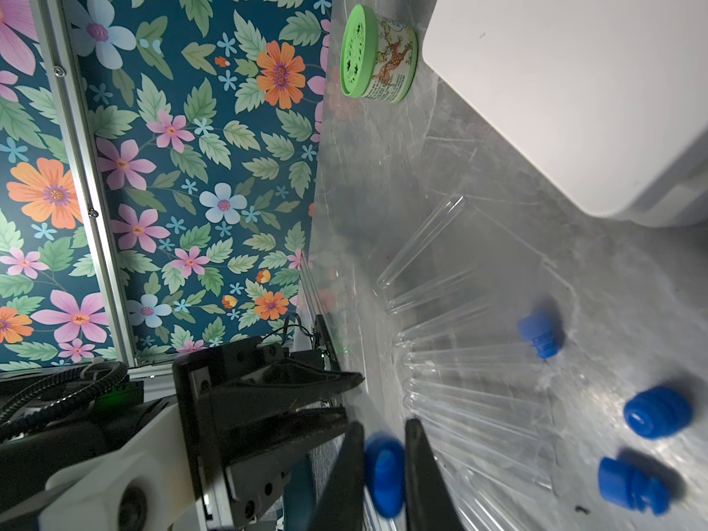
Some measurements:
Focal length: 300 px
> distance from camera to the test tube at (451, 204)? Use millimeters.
234 mm
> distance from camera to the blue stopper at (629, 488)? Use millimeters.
119 mm
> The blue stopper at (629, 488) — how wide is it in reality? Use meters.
0.015 m
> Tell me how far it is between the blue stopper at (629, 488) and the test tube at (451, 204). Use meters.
0.175 m
